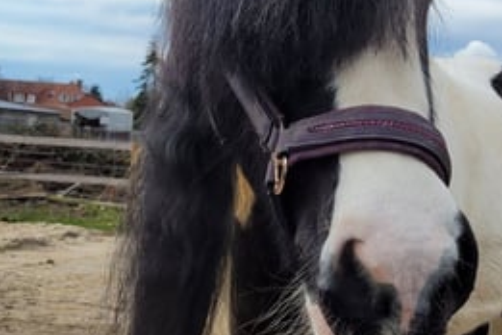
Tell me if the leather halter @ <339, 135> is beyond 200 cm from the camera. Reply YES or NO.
NO

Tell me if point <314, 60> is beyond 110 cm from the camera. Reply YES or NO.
NO

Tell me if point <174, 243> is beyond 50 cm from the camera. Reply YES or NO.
YES

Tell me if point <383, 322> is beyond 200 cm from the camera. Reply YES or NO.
NO

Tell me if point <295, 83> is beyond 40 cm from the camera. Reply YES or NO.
YES

